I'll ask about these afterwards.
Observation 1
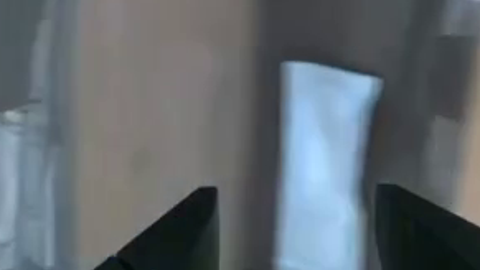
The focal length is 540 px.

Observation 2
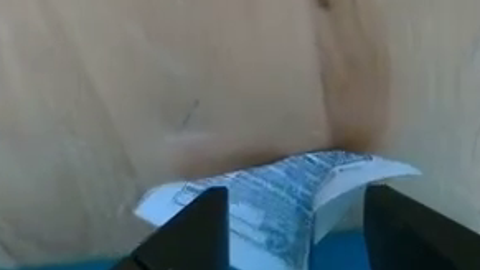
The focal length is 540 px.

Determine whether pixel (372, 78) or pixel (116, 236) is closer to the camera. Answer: Pixel (372, 78)
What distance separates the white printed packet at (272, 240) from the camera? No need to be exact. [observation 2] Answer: About 5 in
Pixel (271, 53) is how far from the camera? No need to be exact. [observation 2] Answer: About 4 in
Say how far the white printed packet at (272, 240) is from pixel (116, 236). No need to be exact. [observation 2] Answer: About 2 in
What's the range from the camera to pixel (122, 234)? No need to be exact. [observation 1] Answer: About 11 in
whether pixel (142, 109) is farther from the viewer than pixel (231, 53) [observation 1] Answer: Yes
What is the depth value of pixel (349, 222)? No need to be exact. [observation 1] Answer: About 8 in
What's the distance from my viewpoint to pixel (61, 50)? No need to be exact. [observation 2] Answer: About 4 in
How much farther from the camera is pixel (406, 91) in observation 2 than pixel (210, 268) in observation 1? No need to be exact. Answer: 1 in
